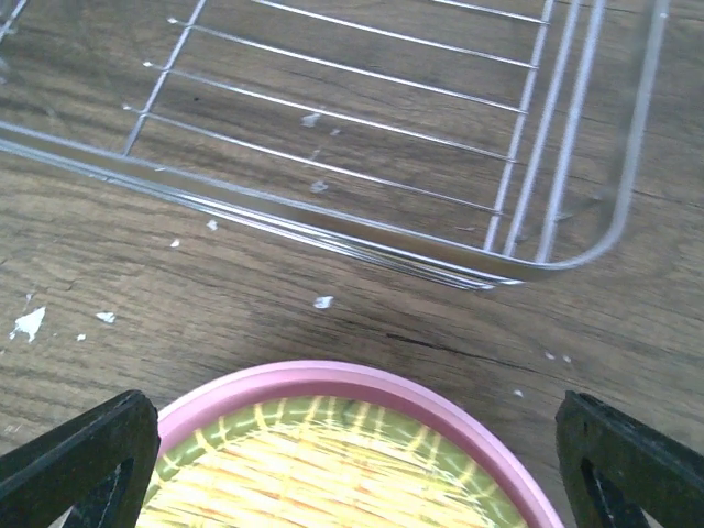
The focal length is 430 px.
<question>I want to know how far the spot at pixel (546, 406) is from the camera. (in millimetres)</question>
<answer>208mm from the camera.</answer>
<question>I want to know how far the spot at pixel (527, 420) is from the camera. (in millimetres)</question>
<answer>207mm from the camera.</answer>
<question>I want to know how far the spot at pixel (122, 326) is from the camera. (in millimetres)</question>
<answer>229mm from the camera.</answer>
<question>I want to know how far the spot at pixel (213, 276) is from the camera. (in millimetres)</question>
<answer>234mm from the camera.</answer>
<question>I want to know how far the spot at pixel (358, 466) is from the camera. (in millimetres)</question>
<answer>166mm from the camera.</answer>
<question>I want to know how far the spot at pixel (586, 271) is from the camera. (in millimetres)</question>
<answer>225mm from the camera.</answer>
